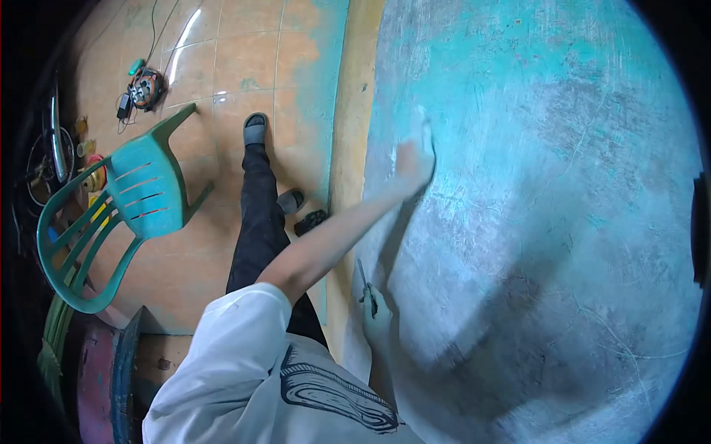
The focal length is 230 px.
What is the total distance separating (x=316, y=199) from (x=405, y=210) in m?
0.845

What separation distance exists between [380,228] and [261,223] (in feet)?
1.107

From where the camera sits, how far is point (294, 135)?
1.018 meters

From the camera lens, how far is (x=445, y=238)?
1.323 feet

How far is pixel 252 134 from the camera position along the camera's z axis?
0.898 meters

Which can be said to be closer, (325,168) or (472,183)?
(472,183)

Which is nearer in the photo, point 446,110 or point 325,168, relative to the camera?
point 446,110

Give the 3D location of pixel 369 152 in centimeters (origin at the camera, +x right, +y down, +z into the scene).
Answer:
(2.8, -24.2, 67.8)

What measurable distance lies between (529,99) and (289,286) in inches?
15.86

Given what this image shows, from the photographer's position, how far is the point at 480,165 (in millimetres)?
298

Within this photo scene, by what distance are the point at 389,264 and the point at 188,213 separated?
0.760m

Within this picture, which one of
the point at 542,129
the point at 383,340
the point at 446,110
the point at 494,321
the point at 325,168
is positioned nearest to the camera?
the point at 542,129

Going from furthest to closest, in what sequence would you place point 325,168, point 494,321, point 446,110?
point 325,168 > point 446,110 > point 494,321

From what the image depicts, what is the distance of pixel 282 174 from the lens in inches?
44.13

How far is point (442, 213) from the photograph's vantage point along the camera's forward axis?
0.403 m

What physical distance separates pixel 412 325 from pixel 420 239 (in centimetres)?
23.2

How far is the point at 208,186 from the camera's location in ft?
3.146

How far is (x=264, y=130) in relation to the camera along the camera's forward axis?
91.0 cm

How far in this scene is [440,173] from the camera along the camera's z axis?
1.295 ft

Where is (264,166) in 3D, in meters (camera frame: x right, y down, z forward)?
(-0.366, -0.241, 0.786)

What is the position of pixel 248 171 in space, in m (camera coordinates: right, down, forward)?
(-0.424, -0.224, 0.768)

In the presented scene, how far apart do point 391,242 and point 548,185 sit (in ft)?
1.493
